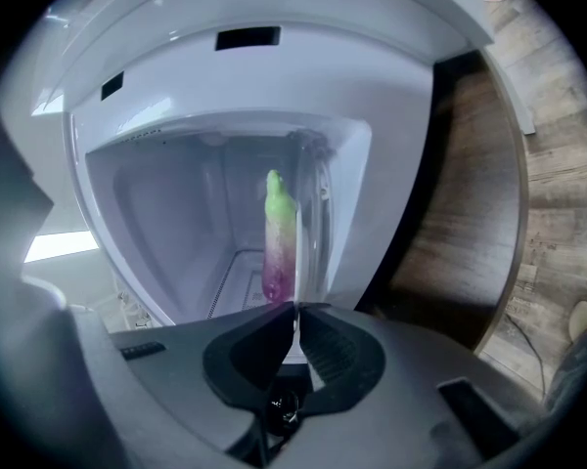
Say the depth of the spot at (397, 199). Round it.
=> Close to 0.06 m.
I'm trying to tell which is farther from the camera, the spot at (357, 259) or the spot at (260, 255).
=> I'd go with the spot at (260, 255).
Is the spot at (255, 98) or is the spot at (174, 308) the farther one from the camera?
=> That's the spot at (174, 308).
